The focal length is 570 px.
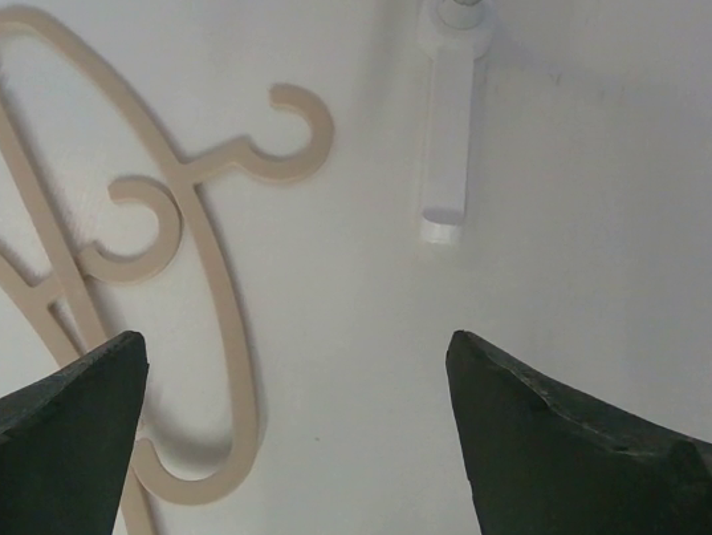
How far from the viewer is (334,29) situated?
462mm

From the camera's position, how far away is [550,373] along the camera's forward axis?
15.48 inches

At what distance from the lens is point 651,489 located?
0.067 m

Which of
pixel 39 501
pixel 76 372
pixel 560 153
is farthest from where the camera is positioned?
pixel 560 153

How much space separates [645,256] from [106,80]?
1.393 feet

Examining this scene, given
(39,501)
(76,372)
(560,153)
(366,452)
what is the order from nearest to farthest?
(39,501) < (76,372) < (366,452) < (560,153)

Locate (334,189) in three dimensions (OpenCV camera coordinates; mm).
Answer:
(-17, -57, 422)

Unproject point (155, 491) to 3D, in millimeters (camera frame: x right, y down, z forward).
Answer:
(-128, 143, 351)

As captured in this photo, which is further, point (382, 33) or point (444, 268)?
point (382, 33)

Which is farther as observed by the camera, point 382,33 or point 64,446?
point 382,33

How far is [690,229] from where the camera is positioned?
0.430 meters

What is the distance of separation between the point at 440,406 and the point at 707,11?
1.273ft

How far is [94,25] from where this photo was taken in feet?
1.484

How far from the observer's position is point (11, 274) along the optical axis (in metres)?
0.386

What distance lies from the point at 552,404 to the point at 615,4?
0.485m

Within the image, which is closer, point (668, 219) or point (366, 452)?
point (366, 452)

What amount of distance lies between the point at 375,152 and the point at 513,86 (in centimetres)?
12.1

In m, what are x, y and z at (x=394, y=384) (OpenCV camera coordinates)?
(0.025, 0.078, 0.384)

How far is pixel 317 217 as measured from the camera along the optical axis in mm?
415

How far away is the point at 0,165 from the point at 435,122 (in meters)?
0.329

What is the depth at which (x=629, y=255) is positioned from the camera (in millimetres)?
421

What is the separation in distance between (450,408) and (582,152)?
0.217 m

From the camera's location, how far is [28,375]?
14.53 inches
